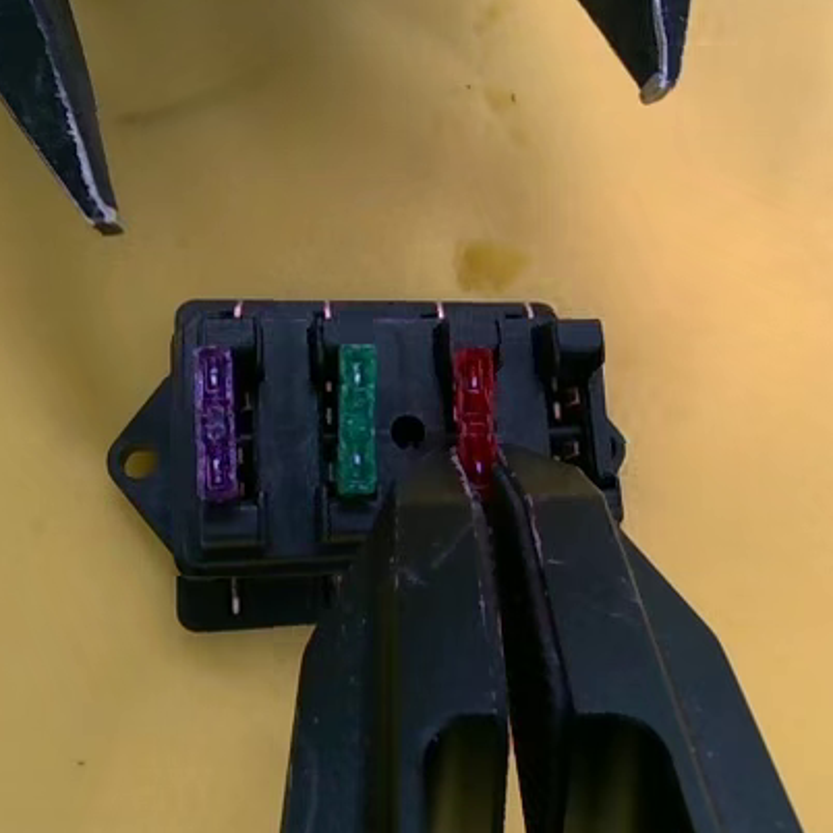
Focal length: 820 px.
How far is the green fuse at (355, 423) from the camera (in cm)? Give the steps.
Real span ≈ 2.2 cm
Opposite edges: (355, 345), (355, 496)
Span in pixels = 496 - 345 = 151 px
Distance from the camera = focal length × real span / span in pixels = 820 × 2.2 / 151 = 11.9 cm
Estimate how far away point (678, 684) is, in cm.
6.3
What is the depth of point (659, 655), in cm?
6.4
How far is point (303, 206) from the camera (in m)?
0.148
